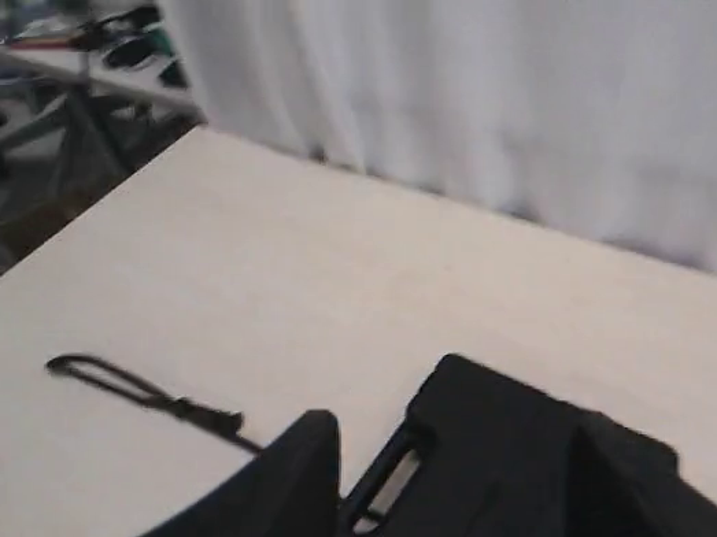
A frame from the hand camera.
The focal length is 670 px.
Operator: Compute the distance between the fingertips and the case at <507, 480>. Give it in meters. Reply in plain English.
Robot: The separation between the fingertips and the case at <507, 480> measures 0.406 m.
